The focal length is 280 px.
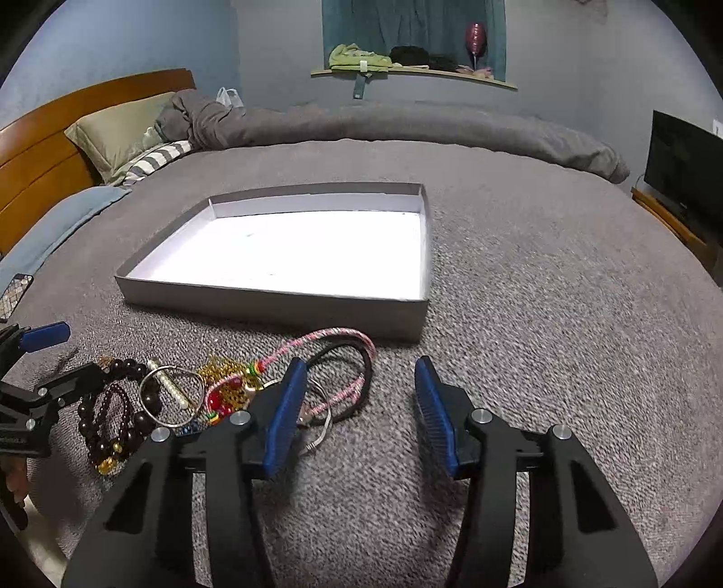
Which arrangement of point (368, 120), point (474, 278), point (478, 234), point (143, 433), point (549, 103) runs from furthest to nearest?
1. point (549, 103)
2. point (368, 120)
3. point (478, 234)
4. point (474, 278)
5. point (143, 433)

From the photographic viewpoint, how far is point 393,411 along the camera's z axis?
0.13 m

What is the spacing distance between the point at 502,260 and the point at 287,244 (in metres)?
0.21

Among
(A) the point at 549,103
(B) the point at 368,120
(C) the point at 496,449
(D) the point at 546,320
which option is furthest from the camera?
(A) the point at 549,103

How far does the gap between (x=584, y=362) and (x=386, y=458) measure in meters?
0.14

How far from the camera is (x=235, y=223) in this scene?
0.32 m

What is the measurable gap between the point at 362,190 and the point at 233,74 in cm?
231.2

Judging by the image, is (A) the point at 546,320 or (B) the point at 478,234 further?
(B) the point at 478,234

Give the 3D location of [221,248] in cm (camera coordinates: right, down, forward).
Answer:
(-15.1, -5.4, 27.8)

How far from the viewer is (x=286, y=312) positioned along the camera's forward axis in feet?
0.55

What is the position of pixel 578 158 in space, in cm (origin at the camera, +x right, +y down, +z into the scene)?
(65.2, -40.8, 55.2)

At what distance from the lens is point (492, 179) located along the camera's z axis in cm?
42.3

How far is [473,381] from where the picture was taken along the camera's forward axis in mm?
135

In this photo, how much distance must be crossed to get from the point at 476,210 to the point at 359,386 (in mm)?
279

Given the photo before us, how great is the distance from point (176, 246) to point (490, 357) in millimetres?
344

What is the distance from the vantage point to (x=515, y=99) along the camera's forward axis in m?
1.47

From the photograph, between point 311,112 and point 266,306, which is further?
point 311,112

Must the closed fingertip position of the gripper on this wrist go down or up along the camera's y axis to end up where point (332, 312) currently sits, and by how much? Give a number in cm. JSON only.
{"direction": "up", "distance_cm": 2.7}

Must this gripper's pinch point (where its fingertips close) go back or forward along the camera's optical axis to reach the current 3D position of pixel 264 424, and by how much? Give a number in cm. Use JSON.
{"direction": "back", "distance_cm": 5.3}

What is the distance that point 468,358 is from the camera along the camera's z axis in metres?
0.15

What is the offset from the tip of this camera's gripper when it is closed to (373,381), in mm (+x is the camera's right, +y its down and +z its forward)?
(7, 8, 15)

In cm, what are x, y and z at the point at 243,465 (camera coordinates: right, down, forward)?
(-3.1, 4.6, 6.1)

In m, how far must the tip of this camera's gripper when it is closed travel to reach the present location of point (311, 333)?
0.04

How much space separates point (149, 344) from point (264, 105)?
242.0cm

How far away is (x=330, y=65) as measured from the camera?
5.163 ft

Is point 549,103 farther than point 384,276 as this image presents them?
Yes

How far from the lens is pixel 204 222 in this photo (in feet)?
1.08
